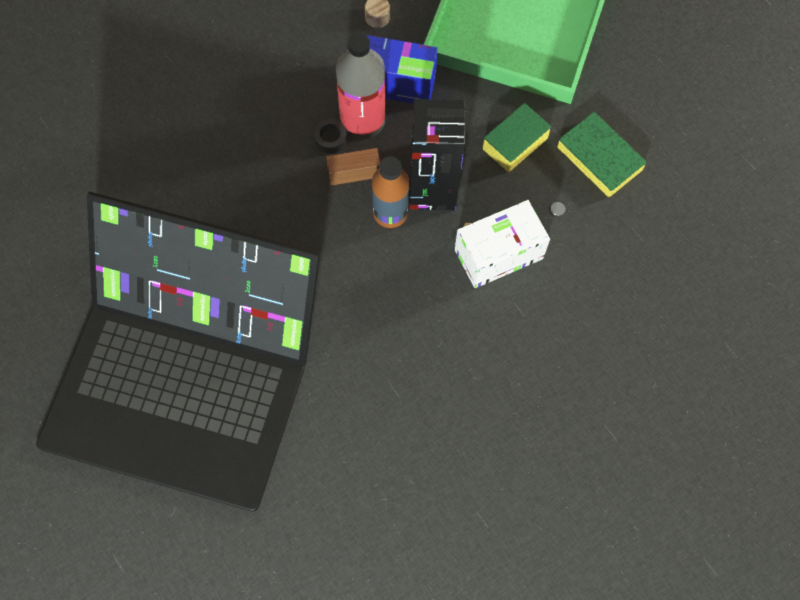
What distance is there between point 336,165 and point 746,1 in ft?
2.419

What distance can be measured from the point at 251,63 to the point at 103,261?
425mm

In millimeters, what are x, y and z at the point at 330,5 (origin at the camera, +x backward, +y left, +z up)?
(-1686, 113, 478)

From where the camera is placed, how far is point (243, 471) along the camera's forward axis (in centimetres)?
140.6

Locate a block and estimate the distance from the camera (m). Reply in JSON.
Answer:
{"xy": [352, 166], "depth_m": 1.541}

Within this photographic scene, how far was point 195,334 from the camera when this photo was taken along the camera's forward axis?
1.472 metres

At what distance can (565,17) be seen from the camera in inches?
66.09

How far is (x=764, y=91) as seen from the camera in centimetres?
163.7

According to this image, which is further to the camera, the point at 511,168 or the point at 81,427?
the point at 511,168

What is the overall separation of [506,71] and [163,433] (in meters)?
0.750

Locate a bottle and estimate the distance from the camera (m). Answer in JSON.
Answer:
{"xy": [361, 88], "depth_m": 1.466}

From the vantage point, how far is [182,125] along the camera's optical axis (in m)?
1.606

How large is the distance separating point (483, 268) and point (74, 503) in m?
0.643

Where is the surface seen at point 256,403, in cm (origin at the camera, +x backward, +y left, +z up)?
(-143.9, 19.9, -14.3)

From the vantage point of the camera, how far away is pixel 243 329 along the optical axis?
56.83 inches

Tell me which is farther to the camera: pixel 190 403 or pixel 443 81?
pixel 443 81

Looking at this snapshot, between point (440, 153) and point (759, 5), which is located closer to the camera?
point (440, 153)

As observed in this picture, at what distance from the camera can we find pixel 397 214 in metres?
1.509

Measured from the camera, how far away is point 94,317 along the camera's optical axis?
1.482 m
